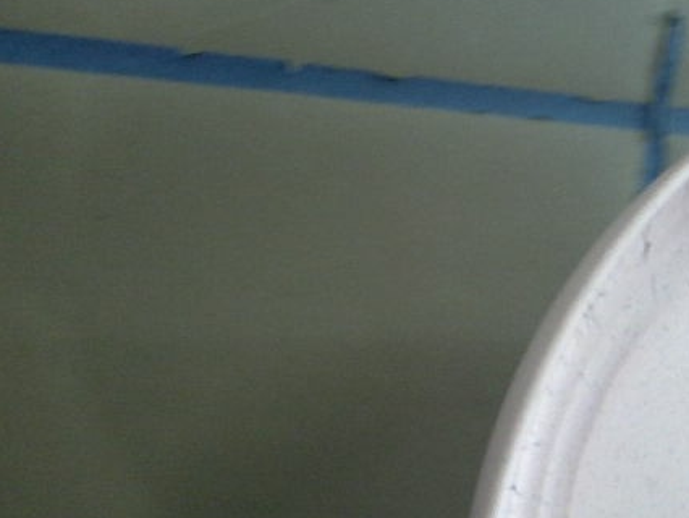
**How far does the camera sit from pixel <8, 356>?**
22.1 cm, roughly.

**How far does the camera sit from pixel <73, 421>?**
22.6 cm, roughly.

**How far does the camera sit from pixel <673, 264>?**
18.4 cm, roughly.

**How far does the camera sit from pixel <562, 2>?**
24.8 cm, roughly.

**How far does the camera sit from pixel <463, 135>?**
24.5 cm, roughly.

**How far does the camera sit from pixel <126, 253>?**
22.6 cm, roughly.

